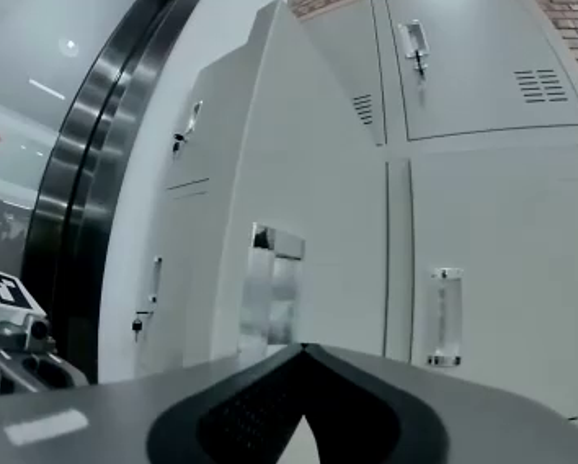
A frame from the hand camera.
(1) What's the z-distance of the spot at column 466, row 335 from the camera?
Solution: Roughly 8.6 inches.
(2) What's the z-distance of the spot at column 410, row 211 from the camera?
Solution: Roughly 11.3 inches.
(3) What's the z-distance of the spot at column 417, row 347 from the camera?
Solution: Roughly 9.6 inches.
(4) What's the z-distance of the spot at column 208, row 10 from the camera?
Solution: Roughly 30.7 inches.
